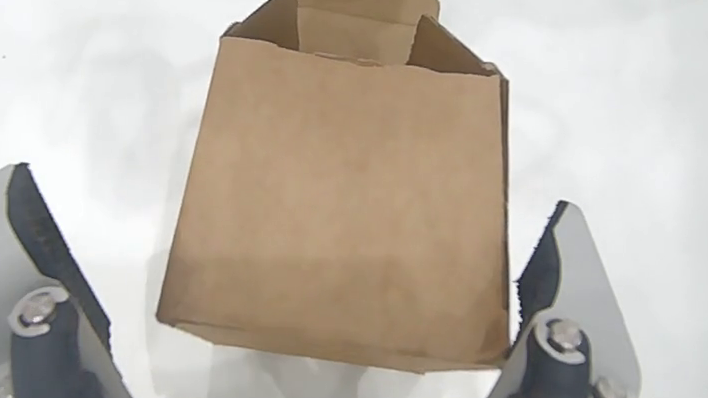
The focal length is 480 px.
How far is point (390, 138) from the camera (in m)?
0.121
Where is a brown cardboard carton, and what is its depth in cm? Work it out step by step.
Location: (345, 166)
Endpoints: (195, 145), (507, 193)
Apparent size = √((507 - 195)² + (193 - 145)²) = 316 px
True size ≈ 8.0 cm
Depth = focal length × true size / apparent size = 480 × 8.0 / 316 = 12.2 cm
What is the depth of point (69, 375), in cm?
7.1
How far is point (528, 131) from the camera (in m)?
0.224
